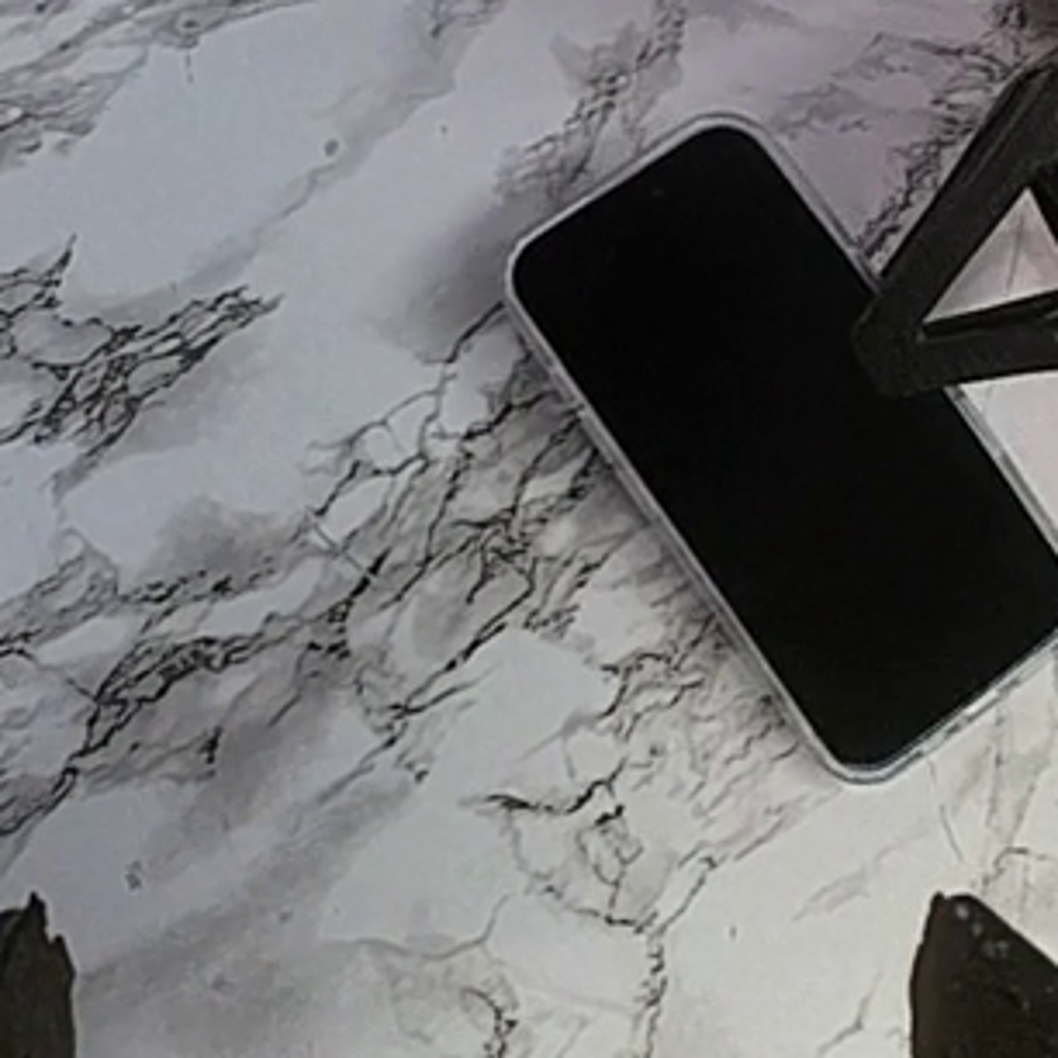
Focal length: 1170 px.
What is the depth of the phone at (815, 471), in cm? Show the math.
Actual size ≈ 14.6 cm
Edges: (609, 183), (977, 698)
Apparent size = √((977 − 609)² + (698 − 183)²) = 633 px
Distance from the camera = focal length × actual size / apparent size = 1170 × 14.6 / 633 = 27.0 cm
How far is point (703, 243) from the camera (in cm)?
26.6
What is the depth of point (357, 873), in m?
0.222
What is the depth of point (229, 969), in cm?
20.7
